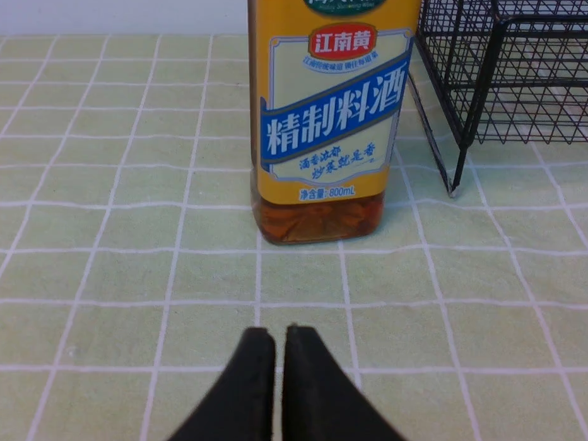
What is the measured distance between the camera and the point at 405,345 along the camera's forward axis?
0.922ft

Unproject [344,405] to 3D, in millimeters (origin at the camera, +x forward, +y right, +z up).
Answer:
(84, 7, -27)

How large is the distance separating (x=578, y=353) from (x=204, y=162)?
0.815 ft

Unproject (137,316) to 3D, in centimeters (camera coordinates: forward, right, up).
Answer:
(28.7, -8.0, -4.9)

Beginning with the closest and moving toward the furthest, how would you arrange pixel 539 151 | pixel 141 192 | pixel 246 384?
pixel 246 384
pixel 141 192
pixel 539 151

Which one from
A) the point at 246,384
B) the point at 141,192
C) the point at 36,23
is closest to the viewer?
the point at 246,384

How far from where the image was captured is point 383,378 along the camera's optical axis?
267 millimetres

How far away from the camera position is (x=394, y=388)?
0.263 meters

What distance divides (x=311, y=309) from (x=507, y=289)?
4.19 inches

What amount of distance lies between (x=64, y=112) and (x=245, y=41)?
18.6cm

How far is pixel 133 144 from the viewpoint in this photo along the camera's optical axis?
0.402m

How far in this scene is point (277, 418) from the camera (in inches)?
9.25

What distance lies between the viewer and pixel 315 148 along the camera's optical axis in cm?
28.4

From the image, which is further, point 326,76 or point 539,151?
point 539,151

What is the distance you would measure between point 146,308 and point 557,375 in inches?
7.96

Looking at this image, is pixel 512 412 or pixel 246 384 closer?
pixel 246 384

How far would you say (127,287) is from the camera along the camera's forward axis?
0.992ft

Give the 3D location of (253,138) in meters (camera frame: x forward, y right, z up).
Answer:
(0.296, -0.021, 0.043)

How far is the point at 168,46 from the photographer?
0.521 meters

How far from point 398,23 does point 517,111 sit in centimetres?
23.5

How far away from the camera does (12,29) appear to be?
0.530m

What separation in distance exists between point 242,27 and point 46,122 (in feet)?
0.696

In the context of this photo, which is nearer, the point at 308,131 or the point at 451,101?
the point at 308,131
